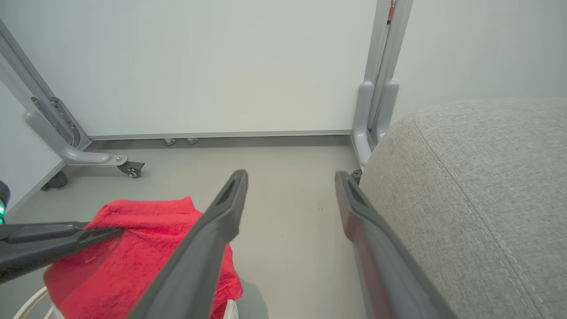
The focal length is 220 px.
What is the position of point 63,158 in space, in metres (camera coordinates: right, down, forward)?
(-0.685, -0.003, 0.654)

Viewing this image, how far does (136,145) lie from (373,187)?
0.888 metres

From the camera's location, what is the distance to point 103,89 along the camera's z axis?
2.115ft

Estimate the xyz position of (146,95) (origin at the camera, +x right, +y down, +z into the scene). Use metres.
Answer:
(-0.413, -0.193, 0.654)

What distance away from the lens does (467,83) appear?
57.5cm

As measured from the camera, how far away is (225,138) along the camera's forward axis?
2.745 ft

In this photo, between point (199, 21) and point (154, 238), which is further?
point (199, 21)

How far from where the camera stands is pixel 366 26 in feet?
1.666

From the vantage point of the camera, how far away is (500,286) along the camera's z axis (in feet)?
0.478

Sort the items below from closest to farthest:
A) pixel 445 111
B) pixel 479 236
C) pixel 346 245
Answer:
pixel 479 236
pixel 445 111
pixel 346 245

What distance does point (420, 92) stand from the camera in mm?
604

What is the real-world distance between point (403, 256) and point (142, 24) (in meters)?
0.699

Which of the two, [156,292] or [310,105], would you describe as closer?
[156,292]

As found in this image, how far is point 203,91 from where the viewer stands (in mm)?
636

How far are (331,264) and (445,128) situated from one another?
0.351 m

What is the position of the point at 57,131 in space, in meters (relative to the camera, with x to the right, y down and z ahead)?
(-0.683, -0.084, 0.634)

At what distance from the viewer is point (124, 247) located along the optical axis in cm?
18.3

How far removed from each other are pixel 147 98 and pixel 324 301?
28.37 inches

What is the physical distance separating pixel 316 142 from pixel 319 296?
48.2cm

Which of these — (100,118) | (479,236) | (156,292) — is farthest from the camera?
(100,118)

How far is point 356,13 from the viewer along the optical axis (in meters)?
0.491

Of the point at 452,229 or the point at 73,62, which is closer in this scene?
the point at 452,229

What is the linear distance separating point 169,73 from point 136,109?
18.9cm
